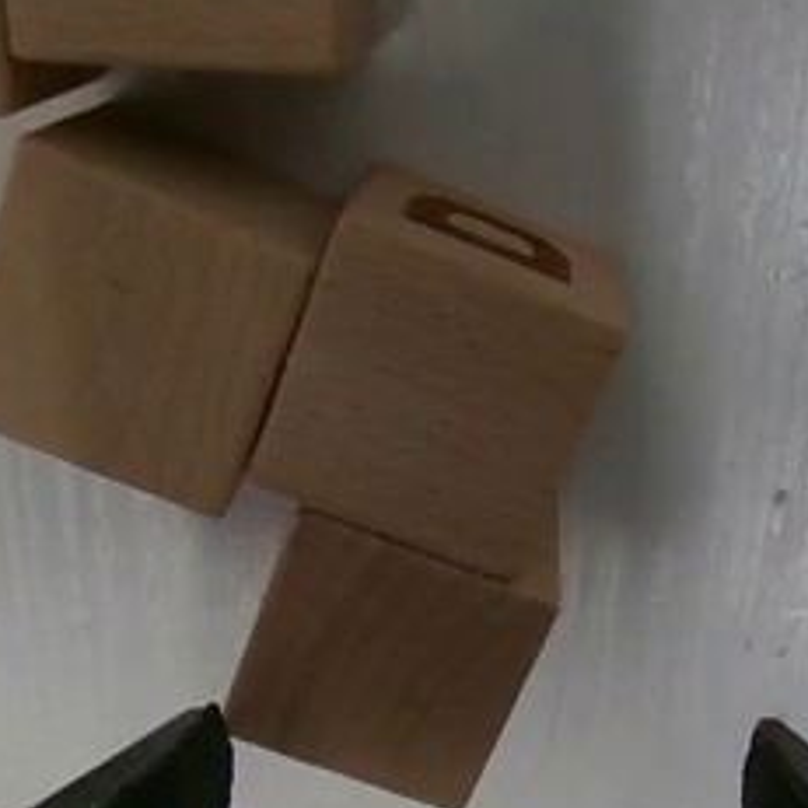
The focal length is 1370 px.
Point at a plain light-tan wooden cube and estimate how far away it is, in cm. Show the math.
Position in the image: (386, 659)
Opposite edges: (267, 595), (522, 683)
Span in pixels = √((522 - 267)² + (683 - 595)²) = 270 px
Physical span ≈ 2.9 cm
Depth = focal length × physical span / span in pixels = 1370 × 2.9 / 270 = 14.7 cm
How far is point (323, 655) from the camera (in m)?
0.148
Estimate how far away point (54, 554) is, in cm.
17.6
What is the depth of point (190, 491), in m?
0.140
